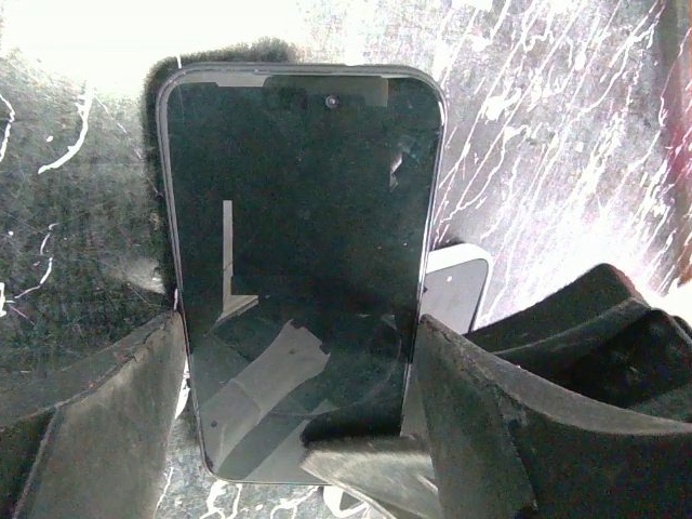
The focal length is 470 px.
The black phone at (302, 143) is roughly 0.069 m across.
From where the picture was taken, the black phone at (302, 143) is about 0.114 m away.
